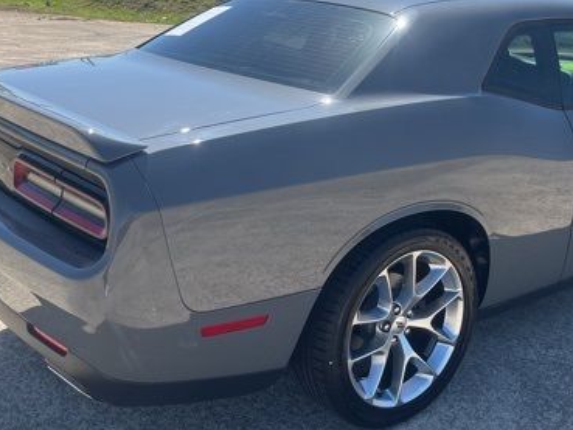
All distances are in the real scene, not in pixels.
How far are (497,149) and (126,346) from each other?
151 centimetres

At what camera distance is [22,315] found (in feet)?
8.47

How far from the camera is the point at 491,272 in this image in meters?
3.05

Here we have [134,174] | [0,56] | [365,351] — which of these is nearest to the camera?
[134,174]

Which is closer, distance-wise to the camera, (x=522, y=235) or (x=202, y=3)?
(x=522, y=235)

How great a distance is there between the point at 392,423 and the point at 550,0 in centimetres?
198

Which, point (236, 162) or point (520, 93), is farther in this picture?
point (520, 93)

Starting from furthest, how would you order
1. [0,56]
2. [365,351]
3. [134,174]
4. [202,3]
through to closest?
[202,3]
[0,56]
[365,351]
[134,174]

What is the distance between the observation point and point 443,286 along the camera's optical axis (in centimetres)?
292

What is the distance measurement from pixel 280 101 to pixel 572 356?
1.75m

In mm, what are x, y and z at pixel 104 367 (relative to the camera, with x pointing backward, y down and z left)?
(-2308, 427, 507)

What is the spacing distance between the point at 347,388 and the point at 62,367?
35.5 inches

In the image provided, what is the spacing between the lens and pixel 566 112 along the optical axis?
3.20 metres

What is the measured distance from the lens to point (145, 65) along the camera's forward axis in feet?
10.9

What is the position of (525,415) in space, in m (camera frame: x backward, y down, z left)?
(-2.93, 0.75, -0.89)

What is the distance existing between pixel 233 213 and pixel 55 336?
26.2 inches

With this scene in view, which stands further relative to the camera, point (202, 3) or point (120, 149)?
point (202, 3)

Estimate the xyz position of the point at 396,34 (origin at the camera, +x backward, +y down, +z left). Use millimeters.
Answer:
(-2907, -667, -407)

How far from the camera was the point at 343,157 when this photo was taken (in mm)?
2481

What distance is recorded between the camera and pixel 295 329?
2.51 meters

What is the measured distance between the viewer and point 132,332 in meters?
2.23

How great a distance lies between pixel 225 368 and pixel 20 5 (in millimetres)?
23716

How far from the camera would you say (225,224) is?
2256mm
